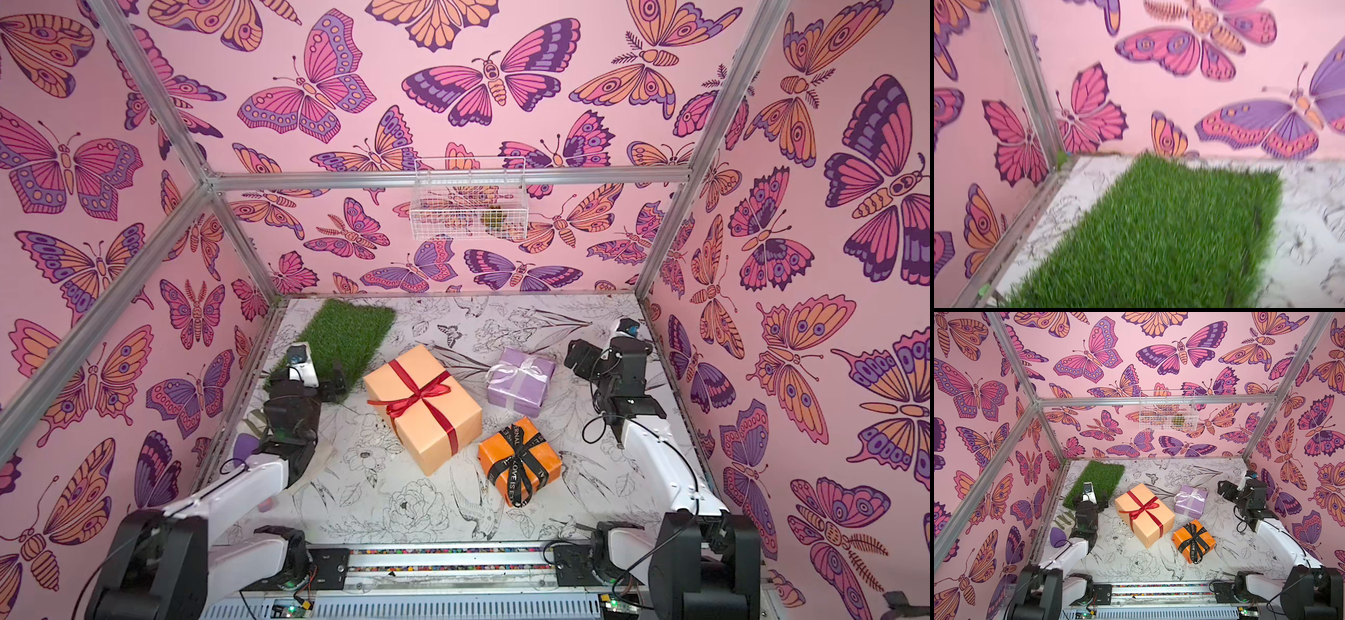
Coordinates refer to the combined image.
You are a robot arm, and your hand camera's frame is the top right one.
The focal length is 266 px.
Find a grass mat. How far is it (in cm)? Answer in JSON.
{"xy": [1140, 252], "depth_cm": 29.9}
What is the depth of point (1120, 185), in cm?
40.0
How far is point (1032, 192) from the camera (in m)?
0.539
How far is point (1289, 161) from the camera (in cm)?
48.5
